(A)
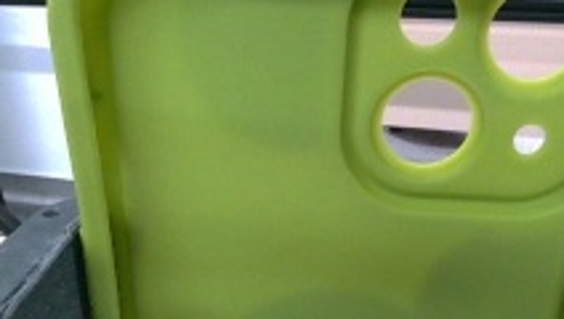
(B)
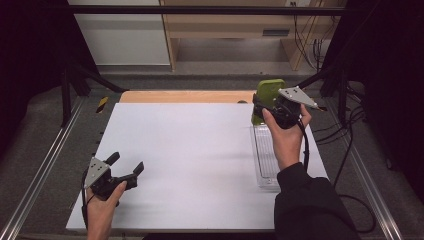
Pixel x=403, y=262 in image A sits 3.1 inches from the camera.
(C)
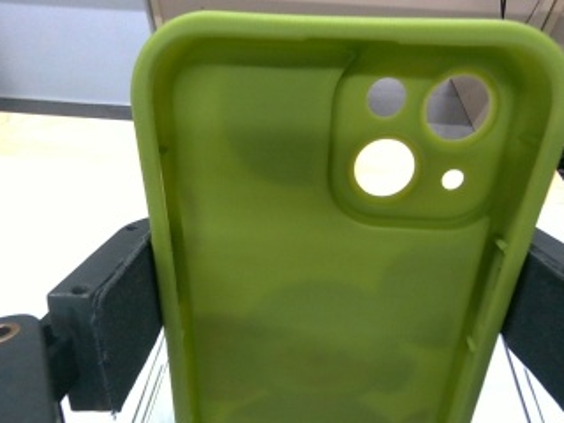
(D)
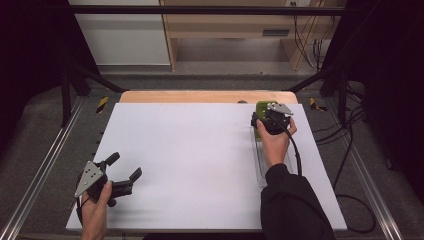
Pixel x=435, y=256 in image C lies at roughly 3.3 inches from the camera.
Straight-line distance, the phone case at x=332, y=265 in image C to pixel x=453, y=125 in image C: 62.4 inches.
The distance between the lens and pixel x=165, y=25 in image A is 2.8 inches.
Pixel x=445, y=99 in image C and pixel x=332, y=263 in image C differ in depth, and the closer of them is pixel x=332, y=263 in image C.
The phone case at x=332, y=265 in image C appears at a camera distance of 3.4 inches.
